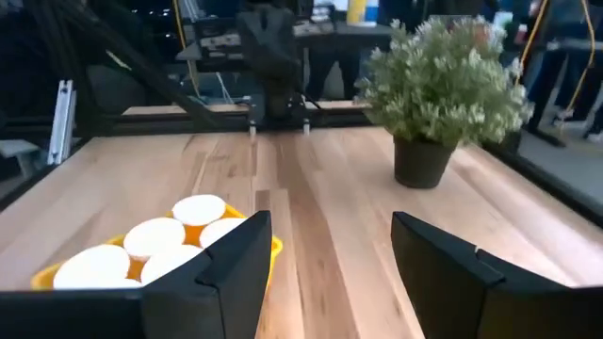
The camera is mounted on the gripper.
**Along the gripper's forward direction, how far do the fingertips have left to the white cap located at x=157, y=234 in centimeters? A rough figure will do.**
12

**gap between jaw tips and the basket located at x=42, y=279 in centimeters? A rough figure will do.**
24

**With respect to the gripper, is the white cap located at x=157, y=234 located on the left or on the right?**
left

